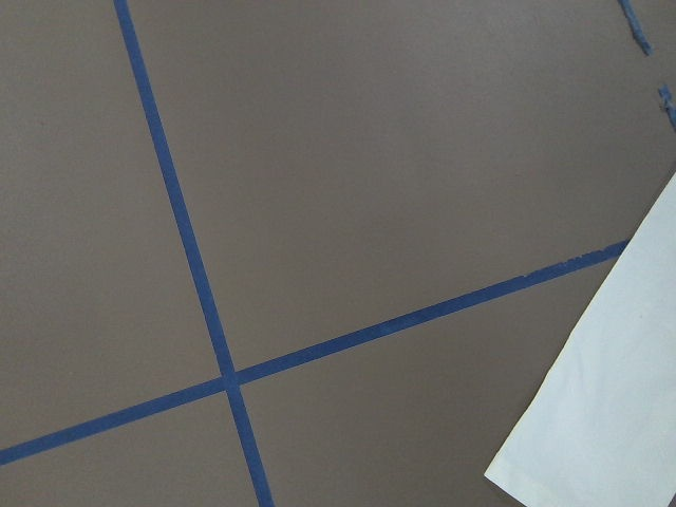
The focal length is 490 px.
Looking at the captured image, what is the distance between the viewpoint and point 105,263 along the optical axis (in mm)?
361

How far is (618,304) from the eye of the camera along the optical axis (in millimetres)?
373

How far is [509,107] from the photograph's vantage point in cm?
39.3

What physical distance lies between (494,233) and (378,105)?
0.445ft

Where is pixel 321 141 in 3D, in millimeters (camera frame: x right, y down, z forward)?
(-13, -90, 382)

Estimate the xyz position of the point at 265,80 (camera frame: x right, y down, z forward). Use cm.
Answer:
(-5.7, -13.8, 38.7)

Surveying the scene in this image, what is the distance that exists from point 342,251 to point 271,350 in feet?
0.292

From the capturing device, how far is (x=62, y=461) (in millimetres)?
340

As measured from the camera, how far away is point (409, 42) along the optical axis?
0.397 m

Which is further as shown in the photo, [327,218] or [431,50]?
[431,50]

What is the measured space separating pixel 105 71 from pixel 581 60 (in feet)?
1.255

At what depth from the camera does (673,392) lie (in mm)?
364

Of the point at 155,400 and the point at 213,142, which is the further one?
the point at 213,142

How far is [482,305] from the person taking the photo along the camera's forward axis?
1.209 ft

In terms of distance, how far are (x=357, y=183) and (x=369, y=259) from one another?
60 mm

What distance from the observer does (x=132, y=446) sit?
13.52 inches

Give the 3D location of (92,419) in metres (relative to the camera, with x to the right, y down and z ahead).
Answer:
(-0.173, 0.115, 0.345)

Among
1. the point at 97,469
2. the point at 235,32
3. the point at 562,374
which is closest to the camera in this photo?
the point at 97,469

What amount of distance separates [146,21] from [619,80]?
1.265 feet

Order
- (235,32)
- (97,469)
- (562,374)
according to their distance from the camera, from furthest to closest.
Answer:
1. (235,32)
2. (562,374)
3. (97,469)

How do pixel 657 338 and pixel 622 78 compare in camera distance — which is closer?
pixel 657 338

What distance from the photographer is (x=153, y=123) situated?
1.242 feet

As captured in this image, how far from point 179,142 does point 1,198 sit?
13.7 centimetres
